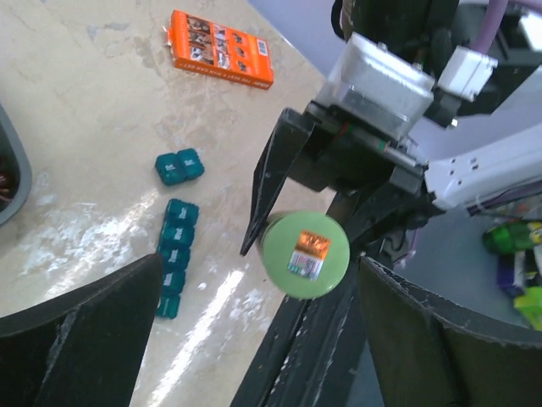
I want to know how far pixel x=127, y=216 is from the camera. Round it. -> 40 cm
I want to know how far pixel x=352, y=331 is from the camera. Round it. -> 50 cm
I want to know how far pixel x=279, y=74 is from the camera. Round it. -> 64 cm
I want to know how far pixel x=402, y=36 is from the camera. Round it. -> 22 cm
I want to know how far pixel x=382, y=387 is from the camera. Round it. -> 11 cm
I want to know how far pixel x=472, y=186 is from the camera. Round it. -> 44 cm
